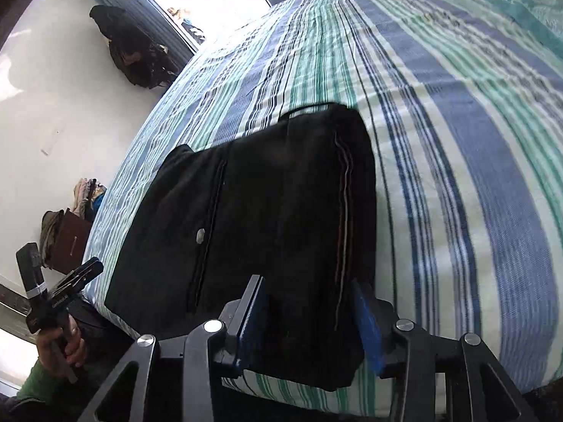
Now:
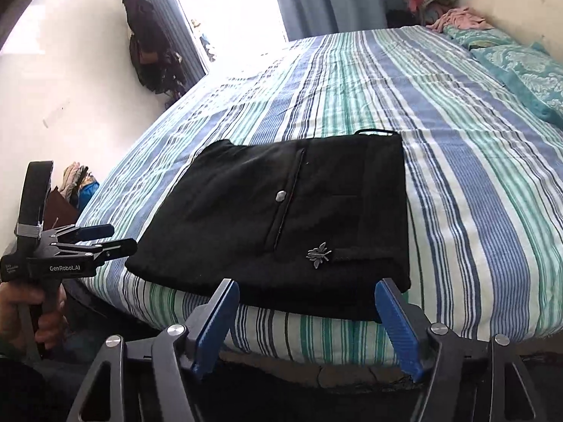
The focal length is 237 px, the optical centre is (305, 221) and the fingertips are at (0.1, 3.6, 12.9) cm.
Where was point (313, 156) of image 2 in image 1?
[233, 168]
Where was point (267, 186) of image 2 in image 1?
[196, 215]
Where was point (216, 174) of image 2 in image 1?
[161, 199]
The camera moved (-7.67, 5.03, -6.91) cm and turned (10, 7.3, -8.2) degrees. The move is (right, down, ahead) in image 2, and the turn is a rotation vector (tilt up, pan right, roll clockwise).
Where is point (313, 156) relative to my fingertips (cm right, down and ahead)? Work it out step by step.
Match in image 1: (233, 168)
Lens distortion: small
Corrected for the turn = (233, 168) rotated by (-10, -7.3, 8.2) degrees = (207, 197)
Shift in x = 207 - 313 = -106 px
Pixels from centre = 207 - 305 = -98 px
Depth = (focal length * move right - pixels from centre * move ahead) / shift = (237 * (-7.67) - (-98) * (-6.91)) / (-106) = (-1817.79 - 677.18) / (-106) = -2494.97 / (-106) = 23.5 cm
Right of the camera: about 0.8 cm
Down from the camera: about -6.7 cm
Offset = (right, down, depth) - fingertips = (0.8, -6.7, 23.5) - (0.1, 3.6, 12.9) = (0.7, -10.3, 10.6) cm
Would closing now pinch that exact spot? no
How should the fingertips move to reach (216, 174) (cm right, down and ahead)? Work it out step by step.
Match in image 1: (161, 199)
Lens distortion: too large to triangulate
Estimated depth: about 29.4 cm
Right of the camera: about -11.8 cm
Down from the camera: about -6.2 cm
Offset = (right, down, depth) - fingertips = (-11.8, -6.2, 29.4) - (0.1, 3.6, 12.9) = (-11.9, -9.8, 16.5) cm
Would closing now pinch that exact spot? no
